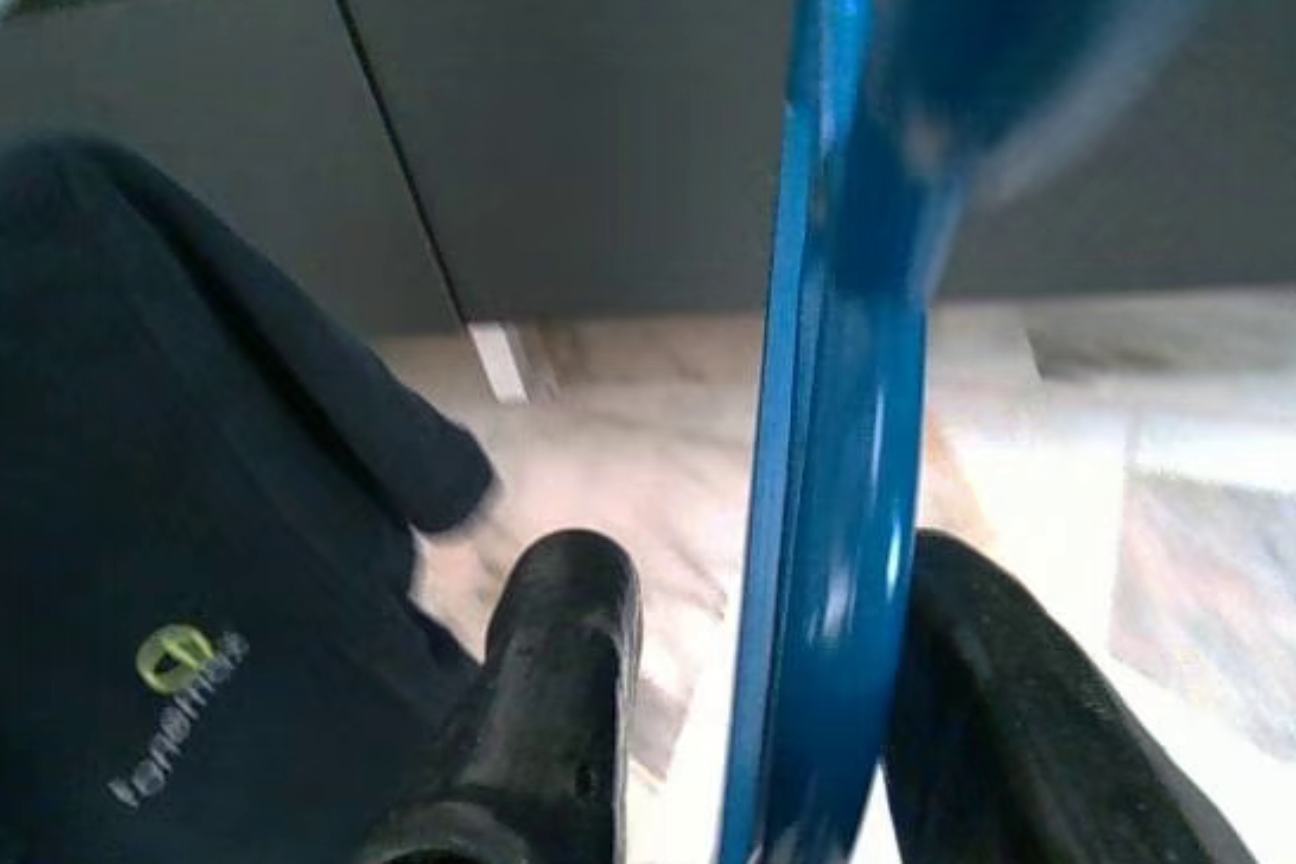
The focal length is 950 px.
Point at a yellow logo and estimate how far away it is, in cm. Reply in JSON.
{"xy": [176, 653], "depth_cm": 32.6}
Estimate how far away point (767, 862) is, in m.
0.074
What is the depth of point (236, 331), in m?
0.309
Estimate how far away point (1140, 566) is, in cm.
85.7
